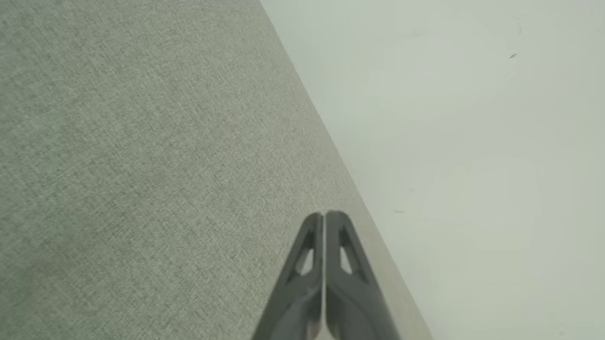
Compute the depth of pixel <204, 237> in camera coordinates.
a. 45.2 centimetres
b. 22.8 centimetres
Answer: b
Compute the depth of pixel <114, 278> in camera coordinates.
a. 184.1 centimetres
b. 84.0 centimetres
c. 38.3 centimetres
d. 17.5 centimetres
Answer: d
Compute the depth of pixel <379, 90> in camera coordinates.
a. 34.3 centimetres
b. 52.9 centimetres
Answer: b
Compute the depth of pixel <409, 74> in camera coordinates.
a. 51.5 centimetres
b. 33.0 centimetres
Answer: a
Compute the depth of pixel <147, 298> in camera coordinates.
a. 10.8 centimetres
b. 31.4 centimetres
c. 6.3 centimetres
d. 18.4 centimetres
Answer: d
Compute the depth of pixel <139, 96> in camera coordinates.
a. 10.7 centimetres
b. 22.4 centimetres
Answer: b
